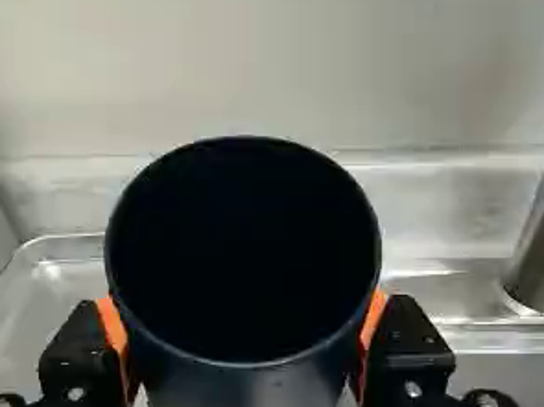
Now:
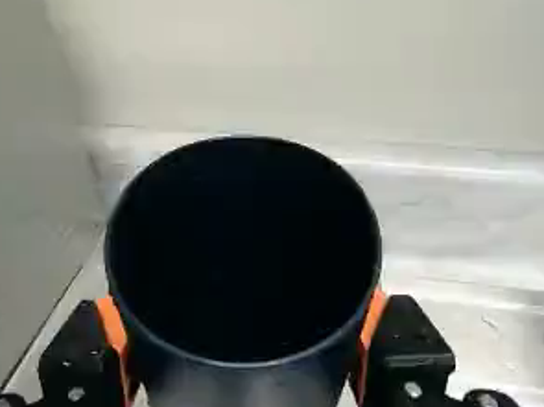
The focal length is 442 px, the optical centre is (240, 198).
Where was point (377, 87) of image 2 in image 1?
[227, 108]
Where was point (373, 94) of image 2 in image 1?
[226, 114]
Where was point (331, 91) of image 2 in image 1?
[192, 114]
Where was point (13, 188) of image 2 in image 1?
out of view
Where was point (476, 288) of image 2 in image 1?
hidden
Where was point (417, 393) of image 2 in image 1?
on the gripper
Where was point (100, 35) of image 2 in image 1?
out of view
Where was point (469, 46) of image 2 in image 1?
[289, 72]
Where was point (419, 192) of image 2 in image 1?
hidden
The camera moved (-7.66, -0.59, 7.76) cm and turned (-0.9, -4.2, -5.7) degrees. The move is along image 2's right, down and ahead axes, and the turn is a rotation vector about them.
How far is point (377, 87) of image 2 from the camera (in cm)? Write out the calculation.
Match in image 1: (227, 108)
Lens distortion: small
Corrected for the turn = (227, 108) rotated by (0.9, 4.2, 5.7) degrees = (269, 101)
Parallax in x = 269 - 377 = -108 px
Pixels from centre = 269 - 240 = 29 px
Depth = (focal length · move right - pixels from centre · move ahead) / parallax = (442 · (-7.66) - 29 · 7.76) / (-108) = (-3385.72 - 225.04) / (-108) = -3610.76 / (-108) = 33.4 cm
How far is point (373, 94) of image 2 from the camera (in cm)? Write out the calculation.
Match in image 1: (226, 114)
Lens distortion: small
Corrected for the turn = (226, 114) rotated by (0.9, 4.2, 5.7) degrees = (267, 107)
Parallax in x = 267 - 373 = -106 px
Pixels from centre = 267 - 240 = 27 px
Depth = (focal length · move right - pixels from centre · move ahead) / parallax = (442 · (-7.66) - 27 · 7.76) / (-106) = (-3385.72 - 209.52) / (-106) = -3595.24 / (-106) = 33.9 cm
